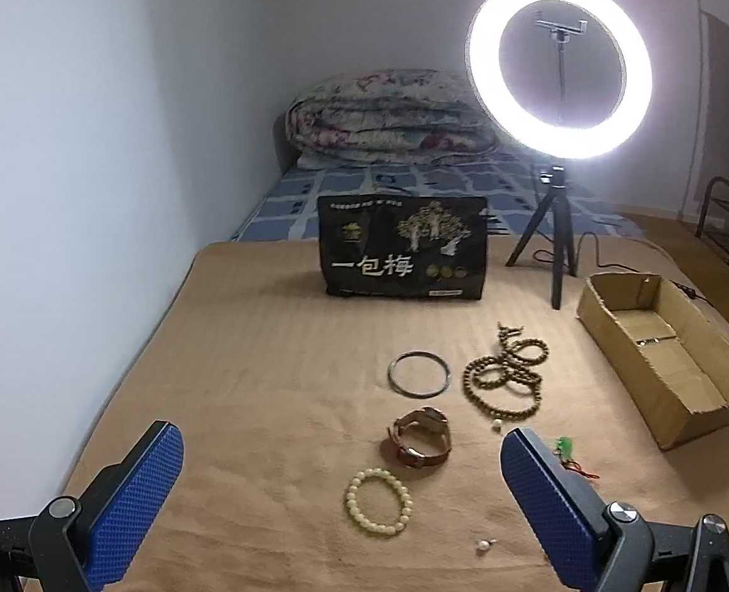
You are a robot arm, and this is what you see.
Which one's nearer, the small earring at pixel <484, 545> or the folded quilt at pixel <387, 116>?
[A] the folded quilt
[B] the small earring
B
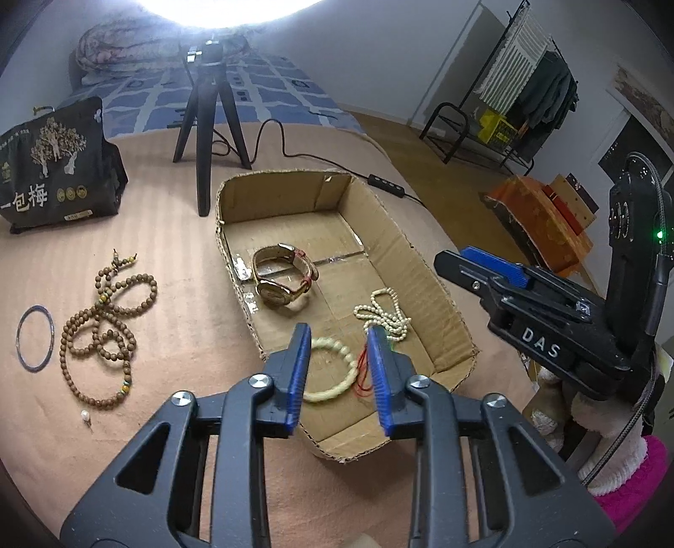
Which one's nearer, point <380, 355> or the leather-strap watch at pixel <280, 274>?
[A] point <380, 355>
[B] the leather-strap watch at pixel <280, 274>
A
